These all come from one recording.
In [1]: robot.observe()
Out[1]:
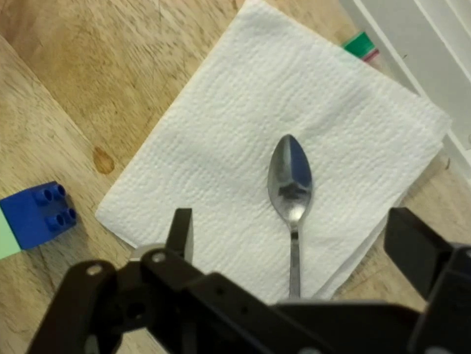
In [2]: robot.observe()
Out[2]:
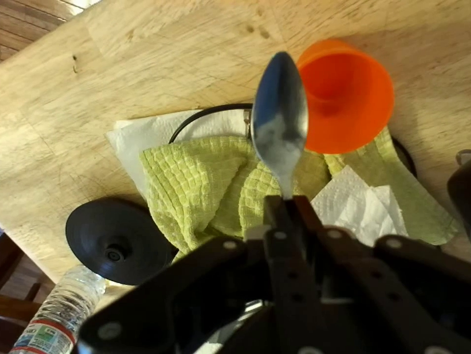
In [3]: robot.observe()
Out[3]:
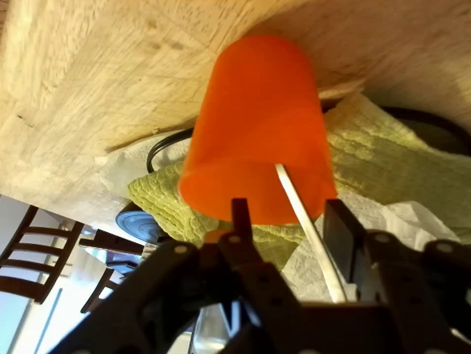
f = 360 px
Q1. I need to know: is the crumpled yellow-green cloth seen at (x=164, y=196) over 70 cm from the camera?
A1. No.

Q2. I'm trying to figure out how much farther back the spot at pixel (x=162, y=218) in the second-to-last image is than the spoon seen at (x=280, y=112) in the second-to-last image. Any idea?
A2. 23.1 cm.

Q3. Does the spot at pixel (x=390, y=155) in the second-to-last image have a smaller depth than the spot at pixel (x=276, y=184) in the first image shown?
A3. No.

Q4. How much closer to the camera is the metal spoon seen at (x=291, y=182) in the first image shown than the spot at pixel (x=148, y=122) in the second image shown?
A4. 16.0 cm.

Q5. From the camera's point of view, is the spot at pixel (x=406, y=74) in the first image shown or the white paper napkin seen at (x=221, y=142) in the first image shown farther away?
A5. The spot at pixel (x=406, y=74) in the first image shown.

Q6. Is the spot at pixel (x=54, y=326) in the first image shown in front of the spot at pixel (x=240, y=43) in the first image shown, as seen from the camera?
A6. Yes.

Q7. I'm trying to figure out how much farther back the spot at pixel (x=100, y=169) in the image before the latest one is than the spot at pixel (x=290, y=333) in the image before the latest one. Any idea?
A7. 34.7 cm.

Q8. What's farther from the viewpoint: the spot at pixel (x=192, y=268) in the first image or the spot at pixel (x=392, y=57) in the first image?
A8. The spot at pixel (x=392, y=57) in the first image.

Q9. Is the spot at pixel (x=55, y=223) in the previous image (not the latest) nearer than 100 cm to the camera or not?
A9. Yes.

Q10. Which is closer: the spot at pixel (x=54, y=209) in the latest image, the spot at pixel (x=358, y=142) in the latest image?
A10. The spot at pixel (x=358, y=142) in the latest image.

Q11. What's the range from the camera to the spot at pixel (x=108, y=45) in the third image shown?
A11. 22.3 cm.

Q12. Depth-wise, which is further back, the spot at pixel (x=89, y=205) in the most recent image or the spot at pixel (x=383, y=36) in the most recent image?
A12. The spot at pixel (x=89, y=205) in the most recent image.

